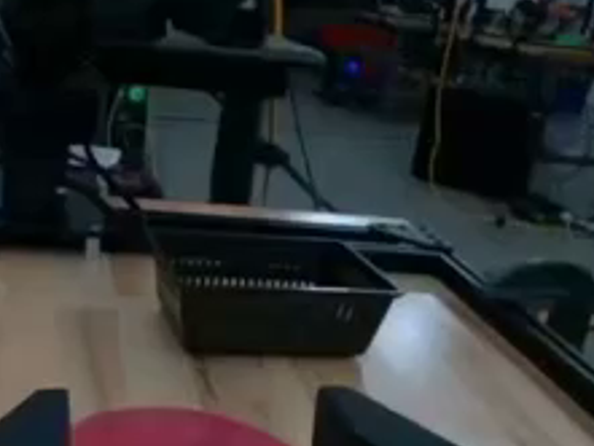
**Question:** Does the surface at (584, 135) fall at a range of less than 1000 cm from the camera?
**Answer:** Yes

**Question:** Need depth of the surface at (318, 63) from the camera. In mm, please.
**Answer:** 1257

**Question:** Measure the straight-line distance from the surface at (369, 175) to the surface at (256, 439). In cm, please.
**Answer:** 415.5

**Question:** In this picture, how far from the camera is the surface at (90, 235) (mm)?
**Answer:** 731

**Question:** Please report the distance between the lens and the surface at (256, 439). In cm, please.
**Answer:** 40.4

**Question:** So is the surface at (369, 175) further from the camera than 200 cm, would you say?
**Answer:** Yes

